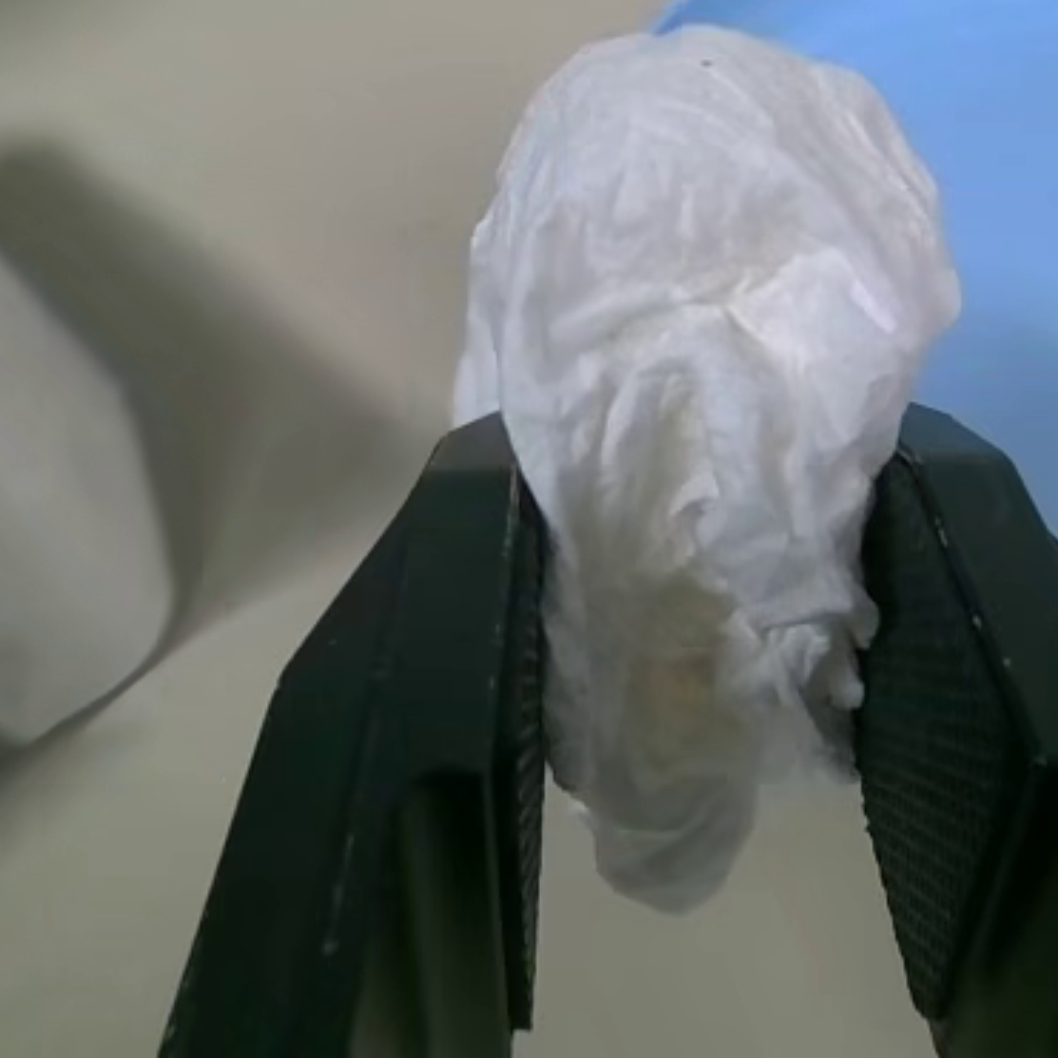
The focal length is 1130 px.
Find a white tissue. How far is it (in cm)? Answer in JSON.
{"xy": [714, 286], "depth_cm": 7.7}
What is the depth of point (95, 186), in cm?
25.7
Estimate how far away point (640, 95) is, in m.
0.086
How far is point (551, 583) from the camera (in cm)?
7.4
